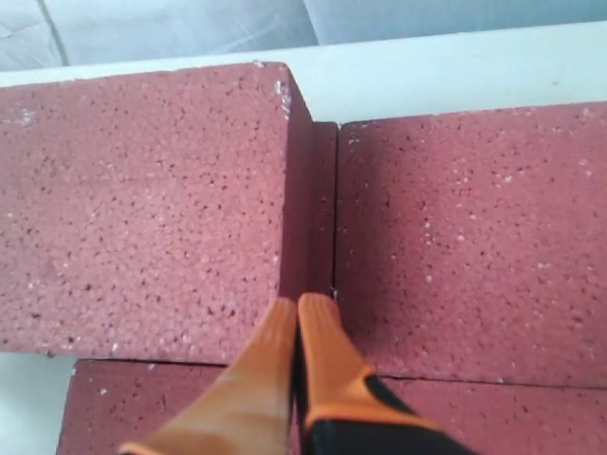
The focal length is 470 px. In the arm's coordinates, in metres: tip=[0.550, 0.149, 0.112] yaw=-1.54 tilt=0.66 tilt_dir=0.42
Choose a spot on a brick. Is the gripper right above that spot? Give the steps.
Brick: pixel (472, 212)
Where the gripper would land: (352, 329)
Error right in the image ≈ 0.053 m
Error up in the image ≈ 0.050 m
Image right, in the arm's axes = (cos(yaw), sin(yaw)) = (cos(-1.54), sin(-1.54)) = (0.031, -1.000)
Image up, in the arm's axes = (-sin(yaw), cos(yaw)) = (1.000, 0.031)
Move = error right × image right + error up × image up = 0.053 × (0.031, -1.000) + 0.050 × (1.000, 0.031) = (0.052, -0.051) m
Target = tip + move = (0.550, 0.149) + (0.052, -0.051) = (0.602, 0.098) m
Length of the move = √(0.052² + (-0.051)²) = 0.073 m
Lined up (within 0.02 m)? 0.073 ≥ 0.02, so no
